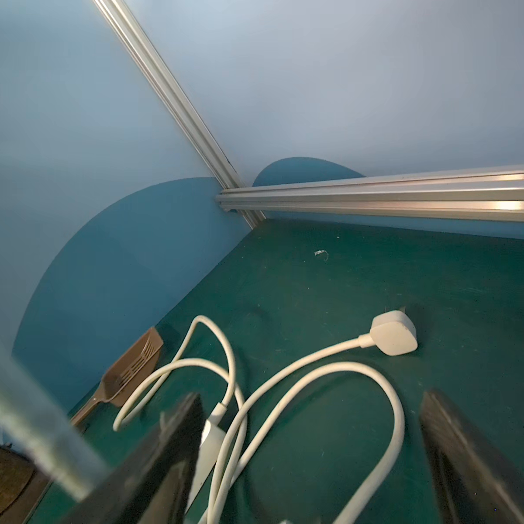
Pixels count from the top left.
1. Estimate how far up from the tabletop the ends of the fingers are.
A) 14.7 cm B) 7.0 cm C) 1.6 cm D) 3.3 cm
A
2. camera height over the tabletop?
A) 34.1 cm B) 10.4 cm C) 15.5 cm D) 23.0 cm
D
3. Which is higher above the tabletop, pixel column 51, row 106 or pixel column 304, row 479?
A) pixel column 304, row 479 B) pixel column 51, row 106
B
